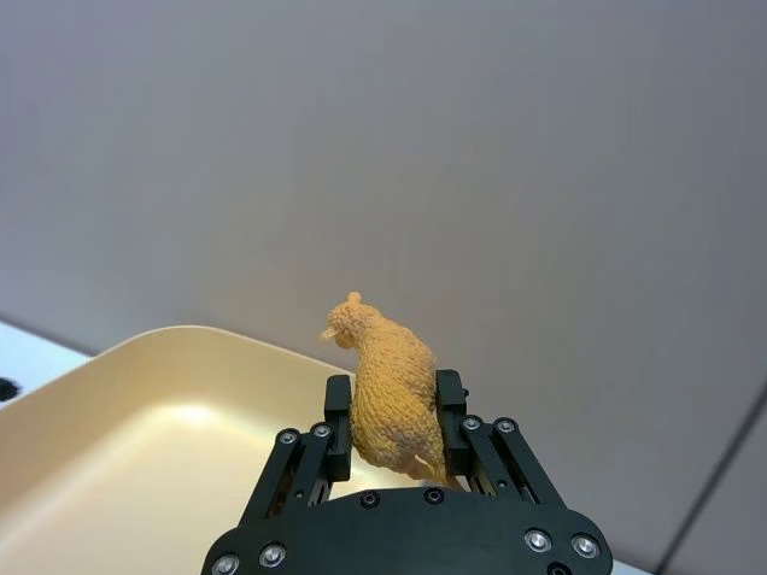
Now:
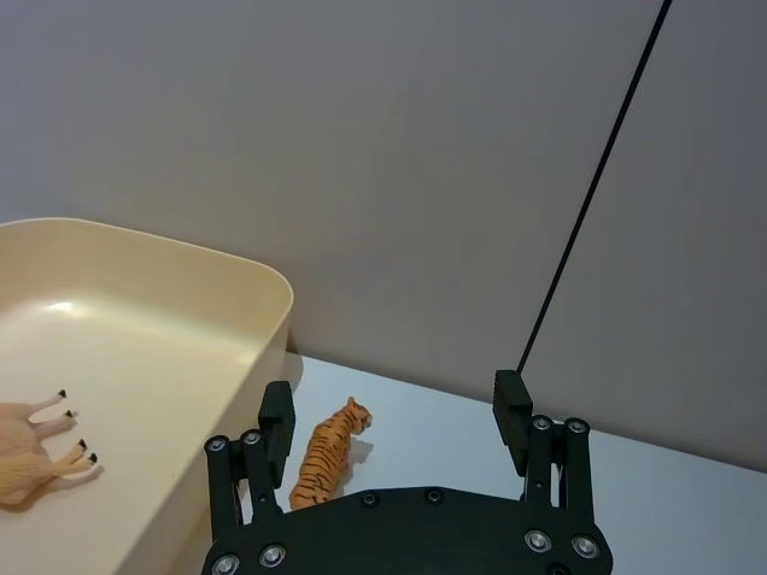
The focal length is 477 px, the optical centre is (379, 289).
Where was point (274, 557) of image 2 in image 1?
on the gripper
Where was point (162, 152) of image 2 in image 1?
[307, 273]
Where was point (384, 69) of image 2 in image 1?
[564, 212]
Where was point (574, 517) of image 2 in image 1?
on the gripper
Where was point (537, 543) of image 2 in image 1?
on the gripper
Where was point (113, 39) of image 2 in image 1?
[280, 168]
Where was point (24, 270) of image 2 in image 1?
[155, 375]
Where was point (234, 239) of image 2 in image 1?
hidden
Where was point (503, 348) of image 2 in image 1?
[670, 515]
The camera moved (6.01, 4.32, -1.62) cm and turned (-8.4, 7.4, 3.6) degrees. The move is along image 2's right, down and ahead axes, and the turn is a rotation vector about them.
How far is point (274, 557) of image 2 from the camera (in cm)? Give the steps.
Same point in image 1: it moves with the camera, so can't triangulate
Depth by eye ~ 10.2 cm
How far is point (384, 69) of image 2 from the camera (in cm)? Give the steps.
Same point in image 1: (564, 212)
Lens distortion: small
With the camera's turn undone = (564, 212) rotated by (8.4, -7.4, -3.6) degrees = (494, 133)
Parallax in x = 494 - 384 = 110 px
Pixels from centre = 494 - 379 = 115 px
Depth = (focal length * move right - pixels from centre * move ahead) / parallax = (477 * 6.01 - 115 * (-1.62)) / 110 = (2866.77 - (-186.3)) / 110 = 3053.07 / 110 = 27.8 cm
